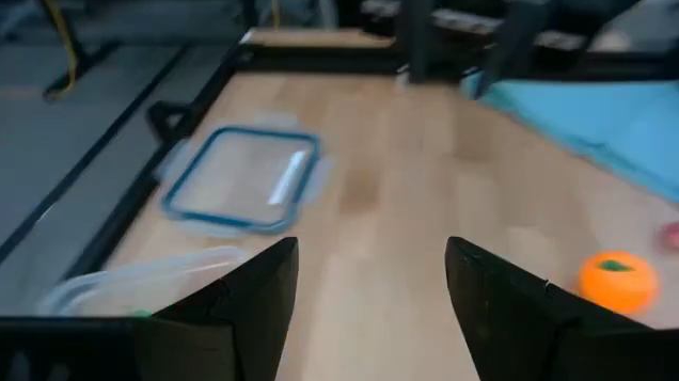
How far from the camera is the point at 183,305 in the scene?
62mm

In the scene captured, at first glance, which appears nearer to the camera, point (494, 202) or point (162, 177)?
point (494, 202)

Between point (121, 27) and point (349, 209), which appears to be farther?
point (121, 27)

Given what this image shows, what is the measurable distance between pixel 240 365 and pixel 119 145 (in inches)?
86.58

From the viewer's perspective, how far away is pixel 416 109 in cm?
53.2

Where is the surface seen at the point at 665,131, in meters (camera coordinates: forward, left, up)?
(0.446, -0.429, 0.077)

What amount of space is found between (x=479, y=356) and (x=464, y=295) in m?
0.015

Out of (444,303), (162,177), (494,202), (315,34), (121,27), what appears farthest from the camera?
(121,27)

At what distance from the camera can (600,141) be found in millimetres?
442

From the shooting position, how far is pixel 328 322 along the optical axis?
1.048ft

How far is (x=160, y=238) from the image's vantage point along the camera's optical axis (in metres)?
0.396

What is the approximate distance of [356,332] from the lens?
312mm

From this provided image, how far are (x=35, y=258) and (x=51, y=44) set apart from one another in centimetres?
229.9

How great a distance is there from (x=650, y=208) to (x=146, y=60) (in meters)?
2.964

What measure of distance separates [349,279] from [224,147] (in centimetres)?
26.8

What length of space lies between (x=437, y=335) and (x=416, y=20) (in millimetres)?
266

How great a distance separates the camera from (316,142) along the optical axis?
0.478 m

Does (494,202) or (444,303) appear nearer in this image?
(444,303)

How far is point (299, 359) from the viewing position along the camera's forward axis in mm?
299

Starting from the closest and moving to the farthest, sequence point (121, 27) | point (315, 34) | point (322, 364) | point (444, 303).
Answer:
1. point (322, 364)
2. point (444, 303)
3. point (315, 34)
4. point (121, 27)

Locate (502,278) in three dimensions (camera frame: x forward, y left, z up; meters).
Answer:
(0.076, -0.036, -0.020)

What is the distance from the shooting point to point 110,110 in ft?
6.993

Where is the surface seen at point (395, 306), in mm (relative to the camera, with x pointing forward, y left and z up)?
(326, -53, -110)
